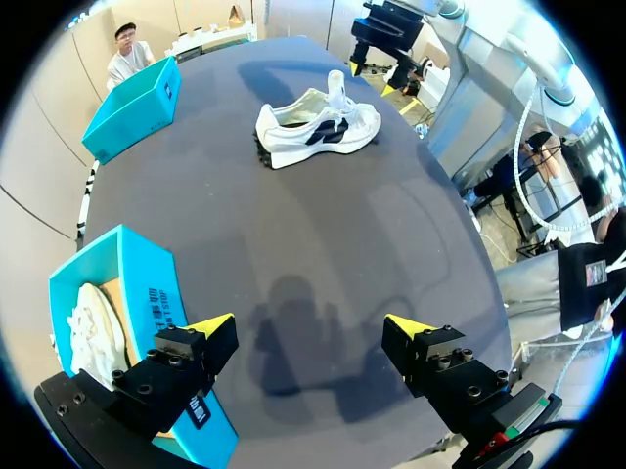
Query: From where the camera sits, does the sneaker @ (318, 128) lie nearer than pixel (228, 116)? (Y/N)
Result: Y
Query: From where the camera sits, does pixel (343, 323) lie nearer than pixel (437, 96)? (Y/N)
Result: Y
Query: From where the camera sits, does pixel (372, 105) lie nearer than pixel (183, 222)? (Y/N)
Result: N
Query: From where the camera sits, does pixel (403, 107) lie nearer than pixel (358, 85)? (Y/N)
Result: N
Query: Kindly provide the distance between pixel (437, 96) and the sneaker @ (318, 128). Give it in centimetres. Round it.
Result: 229 cm
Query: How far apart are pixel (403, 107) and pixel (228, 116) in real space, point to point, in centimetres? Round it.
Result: 208 cm
